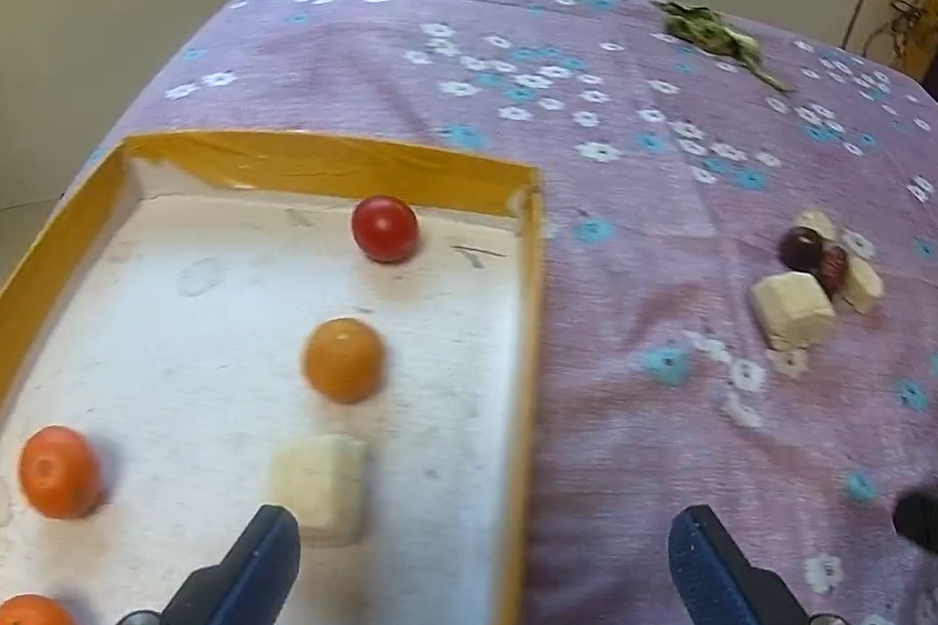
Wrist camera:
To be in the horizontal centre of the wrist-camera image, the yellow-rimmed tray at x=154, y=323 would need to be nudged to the right.
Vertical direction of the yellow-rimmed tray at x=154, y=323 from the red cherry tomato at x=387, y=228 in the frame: down
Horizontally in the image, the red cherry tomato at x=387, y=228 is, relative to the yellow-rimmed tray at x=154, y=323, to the right.
